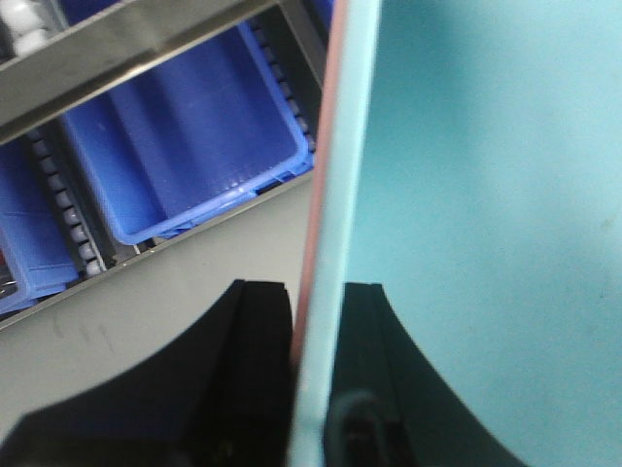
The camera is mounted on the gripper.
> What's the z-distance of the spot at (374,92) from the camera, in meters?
0.199 m
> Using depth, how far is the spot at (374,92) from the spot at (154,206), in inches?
29.4 in
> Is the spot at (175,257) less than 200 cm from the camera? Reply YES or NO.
YES
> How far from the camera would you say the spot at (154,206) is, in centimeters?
88.2 cm
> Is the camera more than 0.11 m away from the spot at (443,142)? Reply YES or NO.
YES
